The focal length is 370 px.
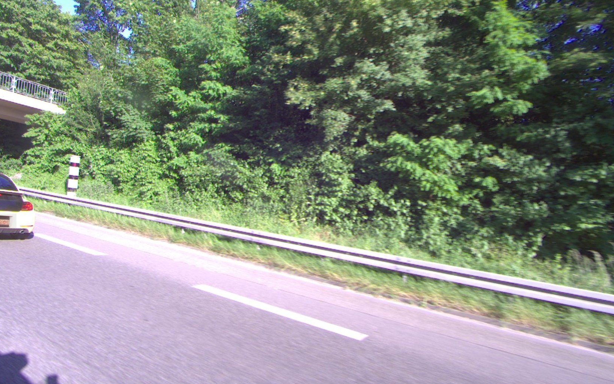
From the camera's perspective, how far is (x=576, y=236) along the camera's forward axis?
888 centimetres

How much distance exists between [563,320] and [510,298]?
0.84m

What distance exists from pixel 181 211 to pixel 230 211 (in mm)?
1848

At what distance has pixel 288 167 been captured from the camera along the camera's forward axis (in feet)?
43.9

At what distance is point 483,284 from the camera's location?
6.97 metres

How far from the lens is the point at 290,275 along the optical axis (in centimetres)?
867

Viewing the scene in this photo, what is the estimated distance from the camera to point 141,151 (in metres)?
18.0

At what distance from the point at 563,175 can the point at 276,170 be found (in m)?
8.52

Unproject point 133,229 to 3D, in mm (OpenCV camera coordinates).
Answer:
(-5786, 1195, 12160)

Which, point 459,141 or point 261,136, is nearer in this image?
point 459,141

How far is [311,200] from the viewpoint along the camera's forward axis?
1312 centimetres

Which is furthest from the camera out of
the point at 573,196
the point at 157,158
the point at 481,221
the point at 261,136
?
the point at 157,158

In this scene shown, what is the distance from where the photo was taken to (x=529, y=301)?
662 centimetres

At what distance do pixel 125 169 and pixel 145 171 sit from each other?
142 centimetres

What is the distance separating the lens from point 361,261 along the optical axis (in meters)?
8.24

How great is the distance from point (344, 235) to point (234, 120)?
6.59 metres

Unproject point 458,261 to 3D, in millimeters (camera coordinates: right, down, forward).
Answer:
(3892, 1729, 9438)

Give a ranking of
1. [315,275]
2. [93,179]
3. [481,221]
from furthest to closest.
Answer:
[93,179], [481,221], [315,275]

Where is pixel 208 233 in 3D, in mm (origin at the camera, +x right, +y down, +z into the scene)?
(-2912, 1193, 10746)

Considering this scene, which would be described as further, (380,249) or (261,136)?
(261,136)

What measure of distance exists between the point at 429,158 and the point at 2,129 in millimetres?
32780

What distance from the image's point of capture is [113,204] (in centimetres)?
1324

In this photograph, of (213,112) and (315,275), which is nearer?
(315,275)
